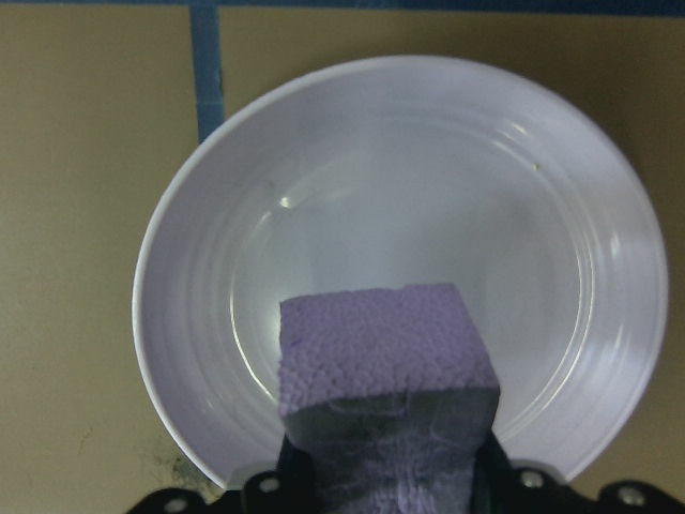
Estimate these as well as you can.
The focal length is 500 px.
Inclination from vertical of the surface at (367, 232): 89°
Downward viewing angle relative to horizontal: 71°
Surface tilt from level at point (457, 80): 41°
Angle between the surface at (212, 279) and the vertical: 64°
